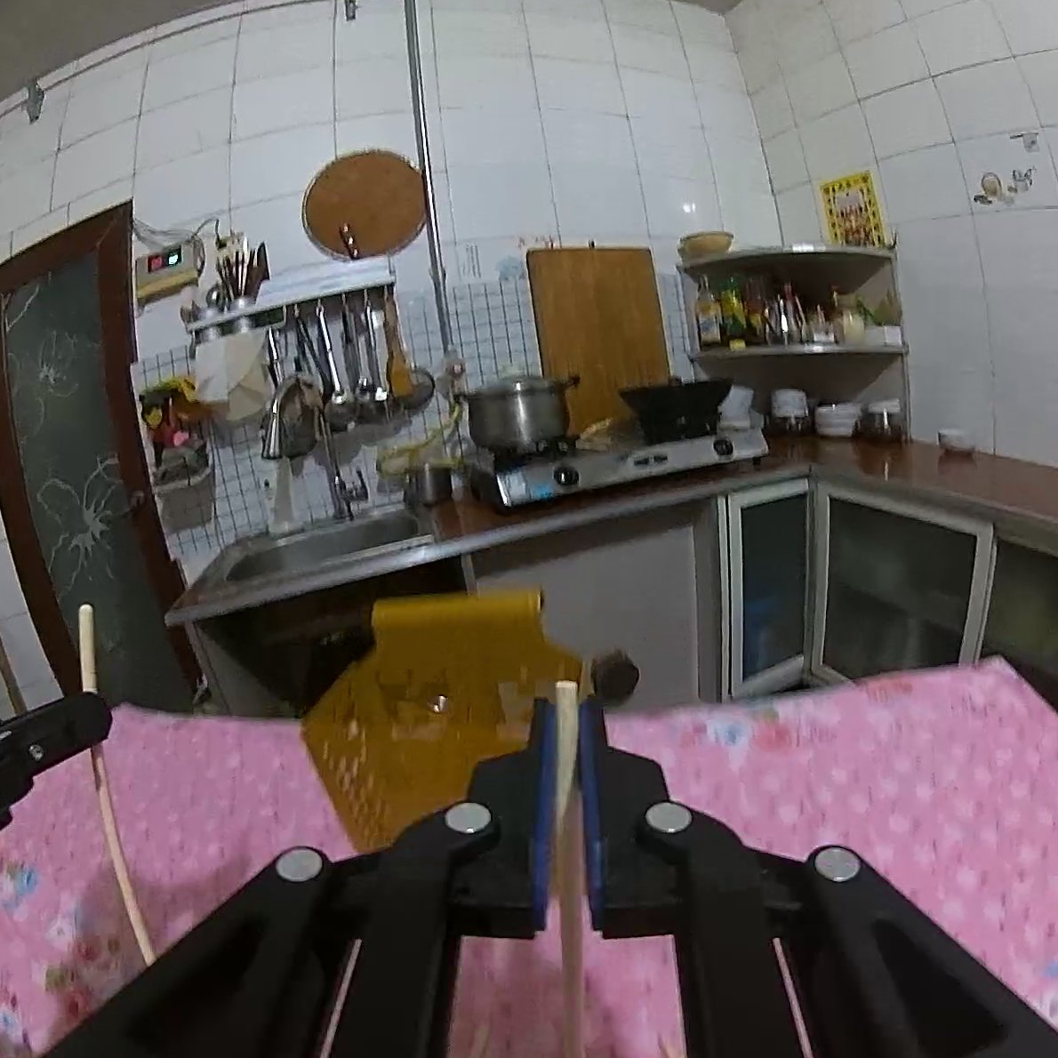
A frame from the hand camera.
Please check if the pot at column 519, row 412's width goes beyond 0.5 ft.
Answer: Yes.
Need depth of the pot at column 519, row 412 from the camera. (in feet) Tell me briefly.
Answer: About 4.0 ft.
